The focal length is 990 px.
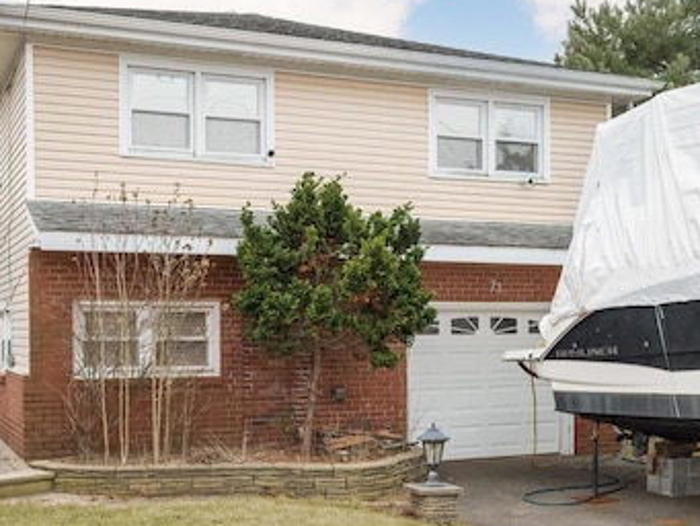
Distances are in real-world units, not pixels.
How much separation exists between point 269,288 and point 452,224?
369 centimetres

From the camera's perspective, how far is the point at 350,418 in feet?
43.7

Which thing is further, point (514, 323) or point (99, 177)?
point (514, 323)

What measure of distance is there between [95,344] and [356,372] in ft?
12.0

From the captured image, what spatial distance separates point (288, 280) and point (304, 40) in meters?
3.50

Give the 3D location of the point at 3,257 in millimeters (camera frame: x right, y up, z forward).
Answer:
(-5083, 69, 14792)

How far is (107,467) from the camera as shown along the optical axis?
10.5m

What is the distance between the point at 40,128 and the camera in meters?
12.0

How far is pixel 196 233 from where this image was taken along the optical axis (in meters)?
11.9

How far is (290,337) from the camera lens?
11.7 meters

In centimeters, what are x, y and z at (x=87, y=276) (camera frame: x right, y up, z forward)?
(-312, -16, 1195)

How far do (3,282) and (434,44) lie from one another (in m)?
8.25

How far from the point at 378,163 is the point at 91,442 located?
5.42 meters

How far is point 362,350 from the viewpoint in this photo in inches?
499

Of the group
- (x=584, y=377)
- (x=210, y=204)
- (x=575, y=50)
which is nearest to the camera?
(x=584, y=377)

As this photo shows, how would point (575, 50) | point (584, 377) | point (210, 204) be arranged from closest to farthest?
1. point (584, 377)
2. point (210, 204)
3. point (575, 50)

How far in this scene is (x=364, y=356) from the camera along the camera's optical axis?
42.2ft

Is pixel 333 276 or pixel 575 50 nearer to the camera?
pixel 333 276

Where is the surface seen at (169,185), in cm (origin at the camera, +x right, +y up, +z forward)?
(-227, 97, 1265)

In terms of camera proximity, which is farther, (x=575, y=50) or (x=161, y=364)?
(x=575, y=50)

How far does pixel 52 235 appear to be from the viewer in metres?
11.2

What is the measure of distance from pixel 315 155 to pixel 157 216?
8.49 ft

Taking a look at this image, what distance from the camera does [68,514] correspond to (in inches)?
347
